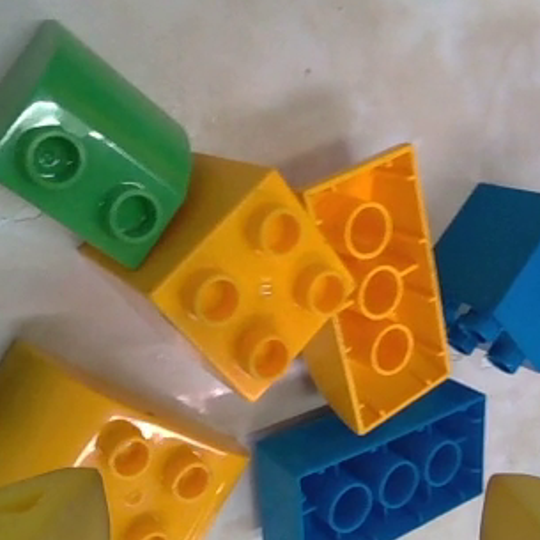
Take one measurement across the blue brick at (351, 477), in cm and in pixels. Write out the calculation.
Physical size ≈ 6.8 cm
Edges: (263, 524), (484, 408)
Size in the image = √((484 − 263)² + (524 − 408)²) = 250 px
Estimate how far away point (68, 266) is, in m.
0.144
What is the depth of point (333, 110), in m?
0.173
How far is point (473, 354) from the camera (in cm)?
22.3
